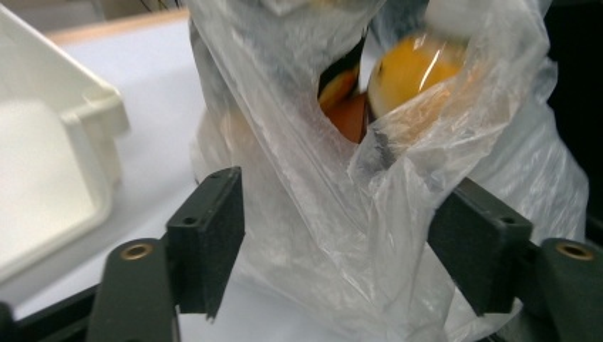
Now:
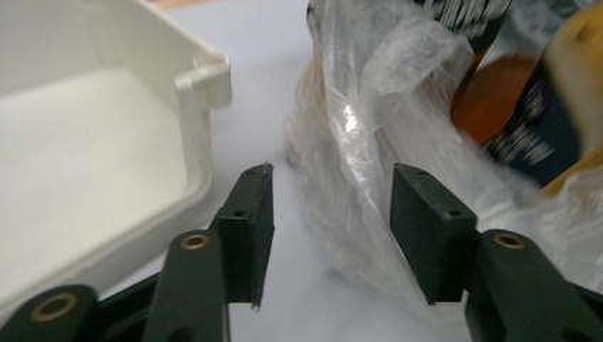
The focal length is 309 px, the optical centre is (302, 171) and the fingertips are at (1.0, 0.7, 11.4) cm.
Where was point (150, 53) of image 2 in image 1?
[56, 86]
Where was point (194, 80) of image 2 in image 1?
[82, 115]
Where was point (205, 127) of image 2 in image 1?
[107, 154]
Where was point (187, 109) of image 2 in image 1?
[77, 141]
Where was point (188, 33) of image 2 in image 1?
[84, 70]
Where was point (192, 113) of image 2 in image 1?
[84, 144]
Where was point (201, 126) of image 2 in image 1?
[96, 155]
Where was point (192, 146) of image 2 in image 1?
[87, 172]
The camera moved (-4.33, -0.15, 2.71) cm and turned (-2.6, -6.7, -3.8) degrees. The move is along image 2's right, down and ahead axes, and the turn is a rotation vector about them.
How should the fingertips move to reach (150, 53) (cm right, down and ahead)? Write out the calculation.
In image 1: (56, 86)
Lens distortion: small
With the camera's turn undone = (56, 86) rotated by (2.6, 6.7, 3.8) degrees = (113, 64)
Parallax in x = 113 - 150 = -37 px
Pixels from centre = 113 - 302 = -189 px
Depth = (focal length * move right - pixels from centre * move ahead) / parallax = (309 * (-4.33) - (-189) * 2.71) / (-37) = (-1337.97 - (-512.19)) / (-37) = -825.78 / (-37) = 22.3 cm
Right of the camera = (x - centre x) * depth / focal length = (150 - 302) * 22.3 / 309 = -11.0 cm
Down from the camera = (y - centre y) * depth / focal length = (53 - 171) * 22.3 / 309 = -8.5 cm
Offset = (right, down, depth) - fingertips = (-11.0, -8.5, 22.3) - (1.0, 0.7, 11.4) = (-12.0, -9.2, 10.9) cm
Between the fingers? no
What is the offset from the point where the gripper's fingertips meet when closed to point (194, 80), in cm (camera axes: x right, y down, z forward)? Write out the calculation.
In image 1: (82, 115)
Lens distortion: small
With the camera's turn undone = (82, 115) rotated by (2.6, 6.7, 3.8) degrees = (135, 92)
Parallax in x = 135 - 194 = -59 px
Pixels from centre = 135 - 302 = -167 px
Depth = (focal length * move right - pixels from centre * move ahead) / parallax = (309 * (-4.33) - (-167) * 2.71) / (-59) = (-1337.97 - (-452.57)) / (-59) = -885.4 / (-59) = 15.0 cm
Right of the camera = (x - centre x) * depth / focal length = (194 - 302) * 15.0 / 309 = -5.2 cm
Down from the camera = (y - centre y) * depth / focal length = (80 - 171) * 15.0 / 309 = -4.4 cm
Offset = (right, down, depth) - fingertips = (-5.2, -4.4, 15.0) - (1.0, 0.7, 11.4) = (-6.2, -5.1, 3.6) cm
Between the fingers? no
